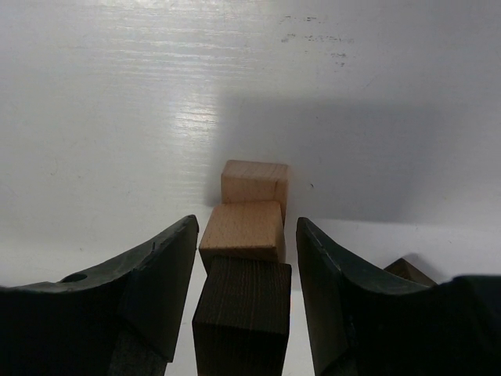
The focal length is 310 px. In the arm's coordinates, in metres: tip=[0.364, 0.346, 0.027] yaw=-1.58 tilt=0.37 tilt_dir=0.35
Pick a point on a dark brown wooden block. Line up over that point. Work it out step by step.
Dark brown wooden block: at (243, 313)
Where the gripper would land: (245, 224)
Error right in the image ≈ 0.009 m
Error up in the image ≈ 0.005 m (measured parallel to the ground, though from here the point appears below the landing spot)
Image right, in the arm's axes = (cos(yaw), sin(yaw)) = (cos(-1.58), sin(-1.58)) = (-0.009, -1.000)
Image up, in the arm's axes = (-sin(yaw), cos(yaw)) = (1.000, -0.009)
Move = error right · image right + error up · image up = 0.009 · (-0.009, -1.000) + 0.005 · (1.000, -0.009) = (0.005, -0.009) m
New position = tip + move = (0.364, 0.346) + (0.005, -0.009) = (0.369, 0.337) m
Distance to move = √(0.005² + (-0.009)²) = 0.010 m
Lined up before the move (within 0.02 m)? 0.010 < 0.02, so yes
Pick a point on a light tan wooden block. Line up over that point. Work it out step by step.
Light tan wooden block: at (246, 230)
Where the gripper would land: (245, 224)
Error right in the image ≈ 0.004 m
Error up in the image ≈ 0.012 m
Image right, in the arm's axes = (cos(yaw), sin(yaw)) = (cos(-1.58), sin(-1.58)) = (-0.009, -1.000)
Image up, in the arm's axes = (-sin(yaw), cos(yaw)) = (1.000, -0.009)
Move = error right · image right + error up · image up = 0.004 · (-0.009, -1.000) + 0.012 · (1.000, -0.009) = (0.012, -0.004) m
New position = tip + move = (0.364, 0.346) + (0.012, -0.004) = (0.376, 0.342) m
Distance to move = √(0.012² + (-0.004)²) = 0.013 m
Lined up before the move (within 0.02 m)? 0.013 < 0.02, so yes
